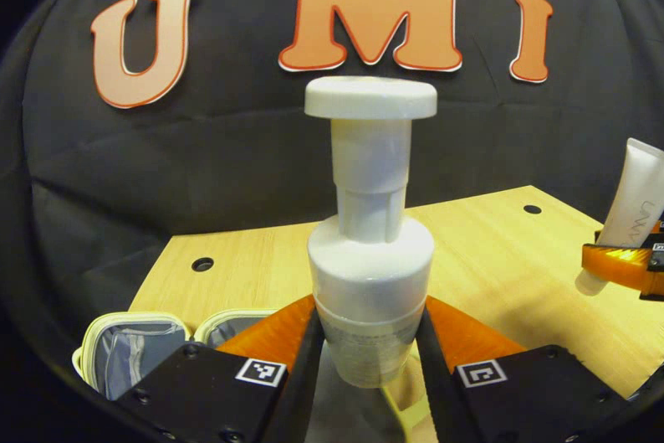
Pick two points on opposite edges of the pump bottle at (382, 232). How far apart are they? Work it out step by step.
Real size: about 4.6 cm
Opposite edges: (312, 232), (430, 232)
Apparent size = 430 - 312 = 118 px
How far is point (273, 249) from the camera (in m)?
0.57
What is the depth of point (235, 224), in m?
0.60
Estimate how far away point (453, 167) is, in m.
0.69
